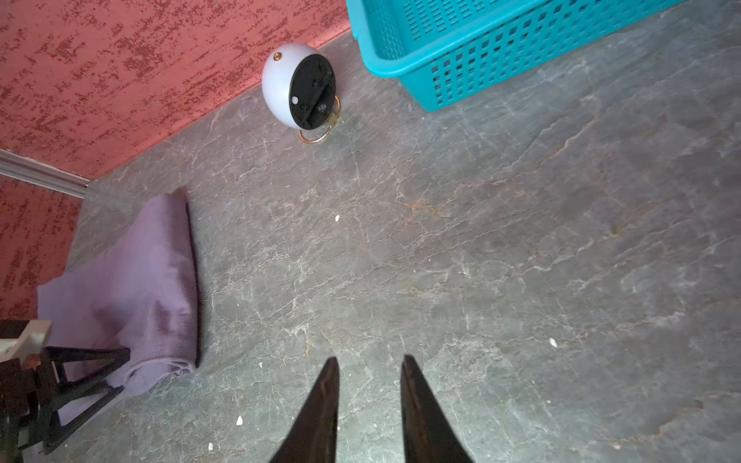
finger-to-trousers @ (153, 272) gap:
444mm
the teal basket @ (461, 80) forward offset from fingertips along the approach axis:
225mm
planar gripper move to the teal basket @ (461, 80):
91mm to the right / 94mm up
